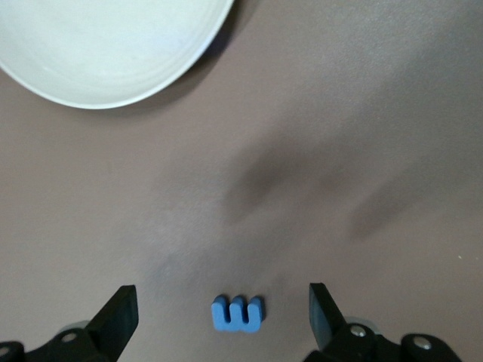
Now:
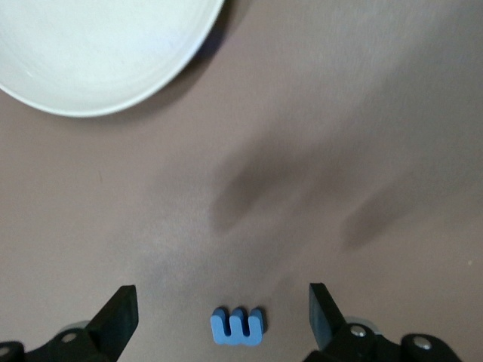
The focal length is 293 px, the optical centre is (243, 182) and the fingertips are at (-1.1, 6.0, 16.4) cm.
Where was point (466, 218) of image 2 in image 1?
[458, 214]
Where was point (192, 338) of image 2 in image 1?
[193, 324]
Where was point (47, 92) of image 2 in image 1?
[60, 85]
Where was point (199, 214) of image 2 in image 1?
[203, 206]
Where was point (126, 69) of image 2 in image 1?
[137, 65]
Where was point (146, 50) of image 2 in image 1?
[156, 47]
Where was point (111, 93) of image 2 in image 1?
[122, 88]
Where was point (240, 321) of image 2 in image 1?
[240, 308]
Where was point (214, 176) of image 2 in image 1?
[219, 169]
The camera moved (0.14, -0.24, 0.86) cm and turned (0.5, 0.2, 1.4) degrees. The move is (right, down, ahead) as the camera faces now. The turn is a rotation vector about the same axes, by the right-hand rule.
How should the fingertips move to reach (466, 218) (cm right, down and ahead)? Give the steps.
In image 1: (458, 214)
Lens distortion: small, but the shift is too small to rely on once the turn is undone
Depth by eye ≈ 16.5 cm
Right of the camera ≈ 12.7 cm
Down from the camera ≈ 2.1 cm
Offset = (right, down, depth) − fingertips = (12.7, 2.1, 16.5) − (-1.1, 6.0, 16.4) = (13.8, -3.9, 0.1) cm
Between the fingers? no
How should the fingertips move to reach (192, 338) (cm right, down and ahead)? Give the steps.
In image 1: (193, 324)
Lens distortion: small, but the shift is too small to rely on once the turn is undone
Depth by eye ≈ 22.4 cm
Right of the camera ≈ -3.9 cm
Down from the camera ≈ 12.1 cm
Offset = (right, down, depth) − fingertips = (-3.9, 12.1, 22.4) − (-1.1, 6.0, 16.4) = (-2.8, 6.1, 6.0) cm
Between the fingers? no
